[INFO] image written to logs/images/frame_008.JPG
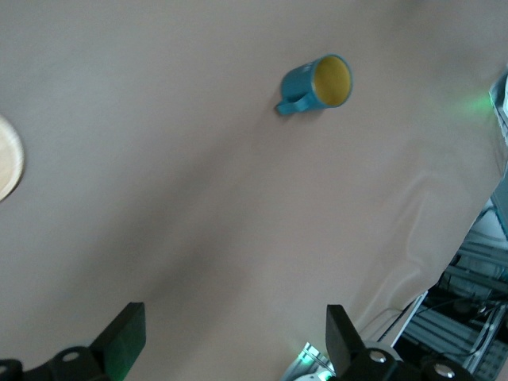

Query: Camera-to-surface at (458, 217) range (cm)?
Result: 84.6
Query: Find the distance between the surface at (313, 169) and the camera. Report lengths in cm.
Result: 60.1
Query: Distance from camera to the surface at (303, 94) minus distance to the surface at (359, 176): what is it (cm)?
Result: -17.6
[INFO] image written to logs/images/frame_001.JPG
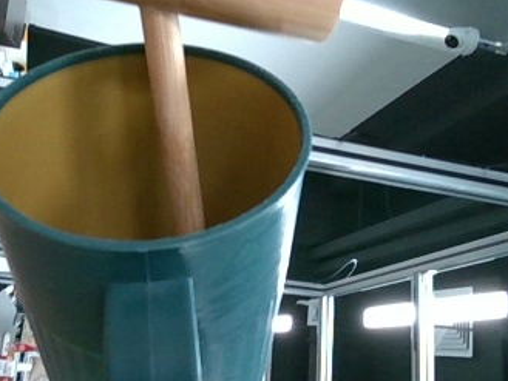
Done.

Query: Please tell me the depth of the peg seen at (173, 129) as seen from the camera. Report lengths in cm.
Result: 16.5
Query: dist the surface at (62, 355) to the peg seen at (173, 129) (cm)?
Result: 6.7
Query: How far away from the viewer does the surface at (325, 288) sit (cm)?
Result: 217.2
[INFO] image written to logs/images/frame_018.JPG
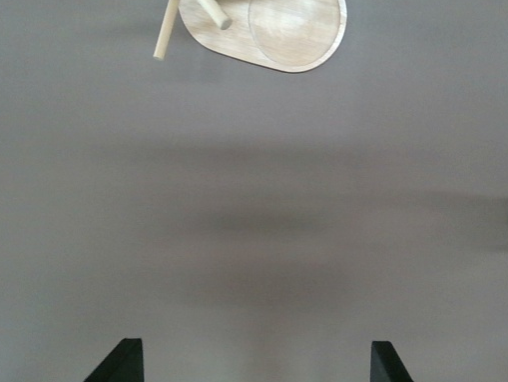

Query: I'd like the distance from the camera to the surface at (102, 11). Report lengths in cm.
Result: 51.8
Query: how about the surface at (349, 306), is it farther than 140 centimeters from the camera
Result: No.
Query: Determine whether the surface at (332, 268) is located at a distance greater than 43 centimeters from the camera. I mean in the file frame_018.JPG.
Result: Yes.
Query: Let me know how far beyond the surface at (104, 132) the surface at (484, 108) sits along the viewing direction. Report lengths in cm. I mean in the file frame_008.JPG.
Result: 41.4
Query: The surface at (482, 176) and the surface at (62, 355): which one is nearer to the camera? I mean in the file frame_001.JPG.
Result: surface at (62, 355)
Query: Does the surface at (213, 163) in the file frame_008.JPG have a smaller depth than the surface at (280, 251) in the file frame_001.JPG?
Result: No.
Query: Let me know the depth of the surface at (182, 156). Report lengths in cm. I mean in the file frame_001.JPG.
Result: 17.0
